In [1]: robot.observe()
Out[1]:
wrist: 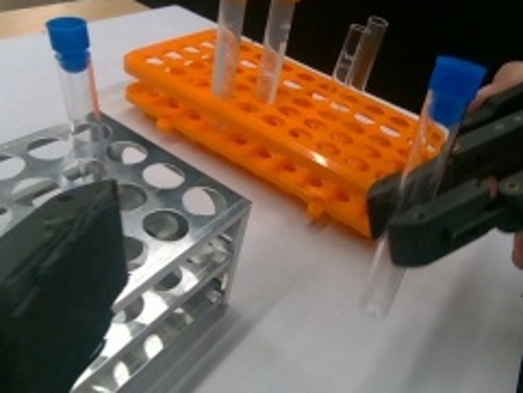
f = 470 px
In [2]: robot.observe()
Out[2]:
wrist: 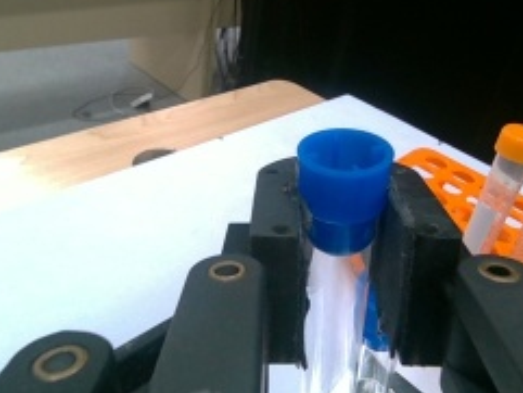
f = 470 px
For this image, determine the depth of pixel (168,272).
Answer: 29.1cm
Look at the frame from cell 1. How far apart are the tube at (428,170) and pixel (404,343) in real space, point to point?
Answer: 13.2cm
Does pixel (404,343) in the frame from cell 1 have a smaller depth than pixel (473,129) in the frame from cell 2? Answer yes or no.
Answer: Yes
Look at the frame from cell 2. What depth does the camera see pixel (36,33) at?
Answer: 145.9cm
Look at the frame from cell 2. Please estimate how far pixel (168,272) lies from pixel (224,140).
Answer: 17.0cm
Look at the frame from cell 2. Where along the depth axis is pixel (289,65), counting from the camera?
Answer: 143.3cm
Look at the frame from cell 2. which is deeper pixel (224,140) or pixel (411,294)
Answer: Pixel (224,140)
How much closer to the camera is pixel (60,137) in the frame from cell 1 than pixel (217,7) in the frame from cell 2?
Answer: 148.4cm
